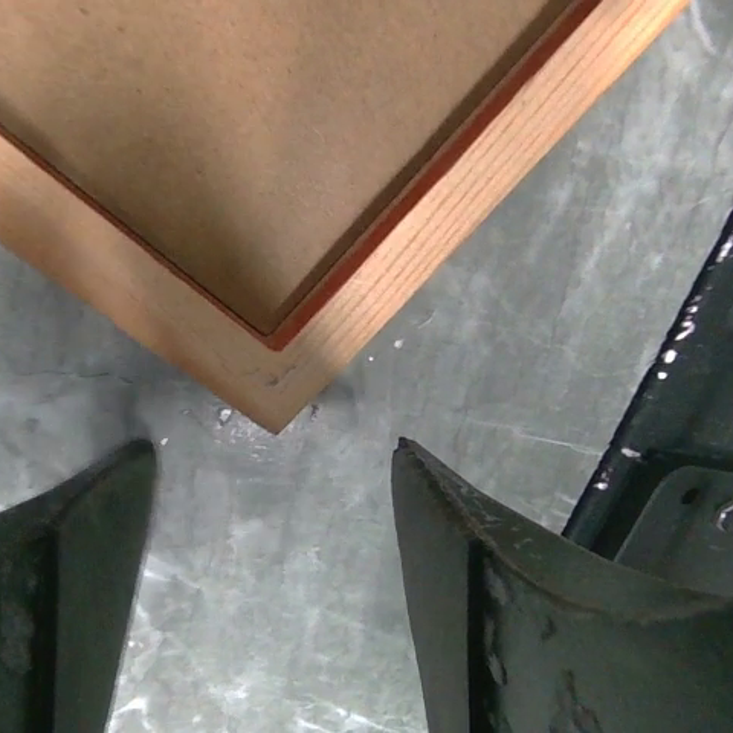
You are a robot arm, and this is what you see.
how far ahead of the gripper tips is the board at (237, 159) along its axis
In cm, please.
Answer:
2.5 centimetres
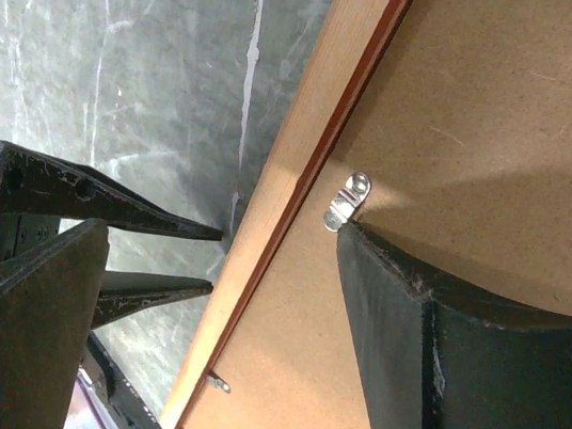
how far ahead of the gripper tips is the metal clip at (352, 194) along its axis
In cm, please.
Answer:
0.6 centimetres
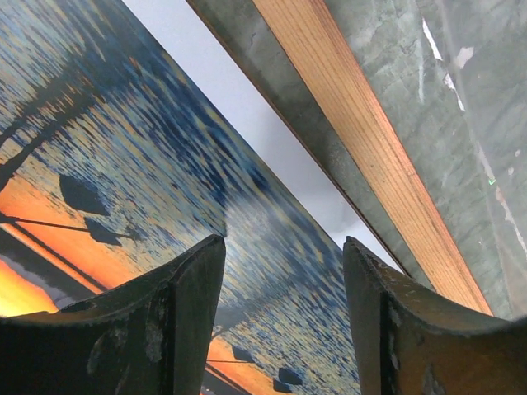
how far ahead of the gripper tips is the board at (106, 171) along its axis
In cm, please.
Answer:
1.5 centimetres
